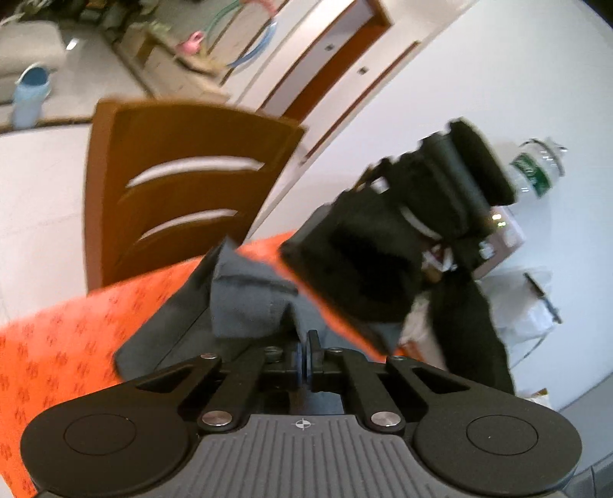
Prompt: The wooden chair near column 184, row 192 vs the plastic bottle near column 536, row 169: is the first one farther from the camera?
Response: No

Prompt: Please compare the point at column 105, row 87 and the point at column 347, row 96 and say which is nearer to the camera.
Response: The point at column 105, row 87

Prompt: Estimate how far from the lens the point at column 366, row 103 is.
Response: Roughly 43.4 in

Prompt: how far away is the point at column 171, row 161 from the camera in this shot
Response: Roughly 13.5 in

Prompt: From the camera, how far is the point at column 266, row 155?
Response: Roughly 20.3 in

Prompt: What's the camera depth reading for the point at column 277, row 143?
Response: Roughly 19.9 in

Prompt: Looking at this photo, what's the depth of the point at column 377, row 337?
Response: Roughly 16.2 in

